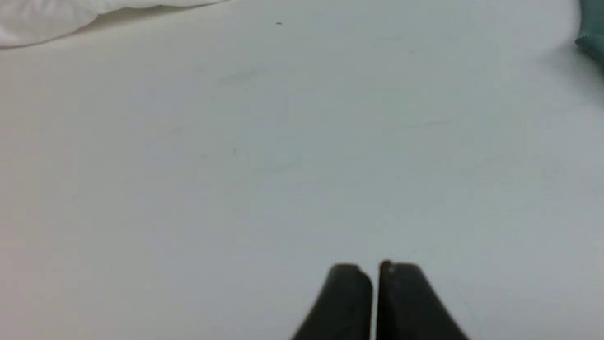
### I need the actual distance from the spot at (x=305, y=129) to the spot at (x=137, y=10), not the on-screen one. Reply in plain English.
Straight-line distance, the spot at (x=305, y=129) to the spot at (x=137, y=10): 0.149 m.

### How far is the spot at (x=89, y=6) from where the picture was taken? Answer in a sentence.
The range from the camera to the spot at (x=89, y=6) is 0.400 m.

### Need depth of the spot at (x=300, y=118) from the camera. Answer in a sentence.
Along the camera's viewing axis, the spot at (x=300, y=118) is 0.345 m out.

### Measured from the camera, is the spot at (x=117, y=49) farther than the spot at (x=305, y=129)? Return a boolean.
True

### camera to the spot at (x=398, y=22) distance pls
Answer in a sentence.
The camera sees the spot at (x=398, y=22) at a depth of 0.394 m.

### Tell me the distance from the camera to the spot at (x=137, y=10). Answer in a sentence.
The camera sees the spot at (x=137, y=10) at a depth of 0.428 m.

### Find the distance between the spot at (x=55, y=263) and the camera. Tell me briefly.
The spot at (x=55, y=263) sits 0.299 m from the camera.

### How much is the distance from the spot at (x=55, y=263) to the spot at (x=117, y=49)? Answer in a sentence.
Taking depth into account, the spot at (x=55, y=263) and the spot at (x=117, y=49) are 0.142 m apart.

